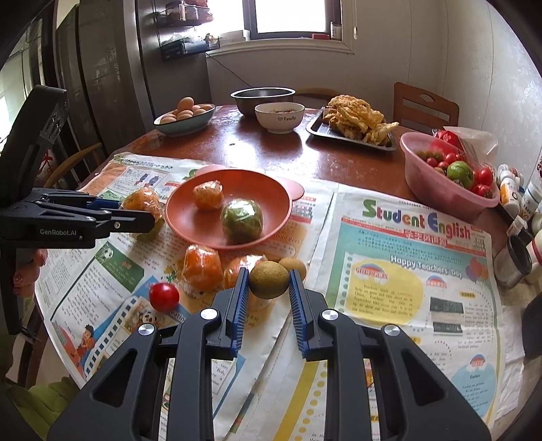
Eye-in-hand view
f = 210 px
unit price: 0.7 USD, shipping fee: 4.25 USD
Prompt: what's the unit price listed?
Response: The unit price is 0.7 USD.

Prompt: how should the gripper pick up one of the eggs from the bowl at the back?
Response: Gently, with very light grip force.

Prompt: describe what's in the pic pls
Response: A table with a patterned cloth holds a plate of round fruit, more loose fruit, bowls, a tray of food and a tub of red and green produce, with black gripper-like parts in front and chairs behind.

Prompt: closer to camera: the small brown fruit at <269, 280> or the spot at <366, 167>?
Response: the small brown fruit at <269, 280>

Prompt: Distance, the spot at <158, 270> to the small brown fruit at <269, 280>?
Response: 6.1 inches

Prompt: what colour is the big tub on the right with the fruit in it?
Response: The tub is pink.

